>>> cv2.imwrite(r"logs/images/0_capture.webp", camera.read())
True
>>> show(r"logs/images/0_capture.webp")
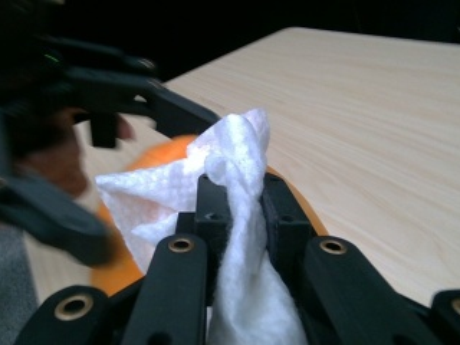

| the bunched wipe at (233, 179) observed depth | 9 centimetres |
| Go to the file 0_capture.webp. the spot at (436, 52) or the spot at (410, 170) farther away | the spot at (436, 52) |
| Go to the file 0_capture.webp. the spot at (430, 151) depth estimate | 30 centimetres |
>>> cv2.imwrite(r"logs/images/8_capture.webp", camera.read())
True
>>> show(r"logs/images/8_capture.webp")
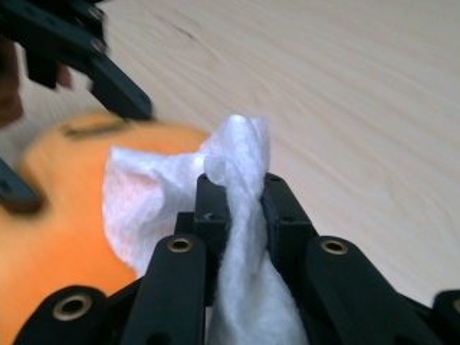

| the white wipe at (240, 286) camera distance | 7 centimetres |
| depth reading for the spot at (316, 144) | 25 centimetres |
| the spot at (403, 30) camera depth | 36 centimetres |
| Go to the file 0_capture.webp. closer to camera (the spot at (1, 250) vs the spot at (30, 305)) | the spot at (30, 305) |
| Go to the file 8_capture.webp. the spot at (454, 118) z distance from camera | 26 centimetres |
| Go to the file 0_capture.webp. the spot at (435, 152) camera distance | 30 centimetres |
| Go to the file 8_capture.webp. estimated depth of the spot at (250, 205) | 9 centimetres |
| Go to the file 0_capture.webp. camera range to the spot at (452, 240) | 23 centimetres |
